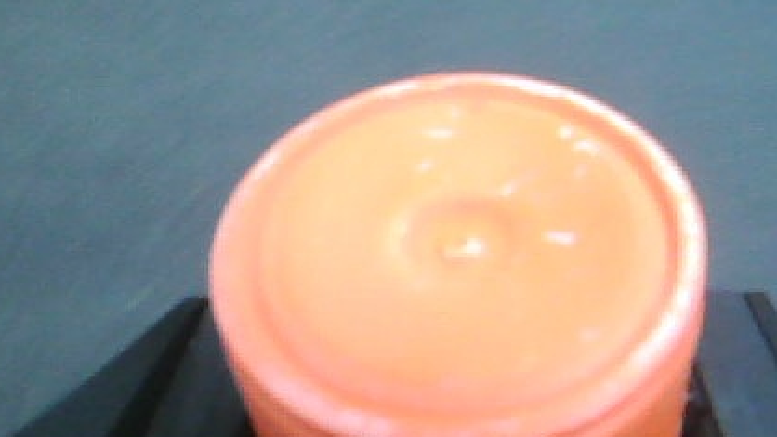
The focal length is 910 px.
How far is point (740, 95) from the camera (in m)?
0.367
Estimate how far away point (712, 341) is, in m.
0.099
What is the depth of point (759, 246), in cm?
30.4
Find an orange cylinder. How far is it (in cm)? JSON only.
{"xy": [458, 268], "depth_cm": 8.6}
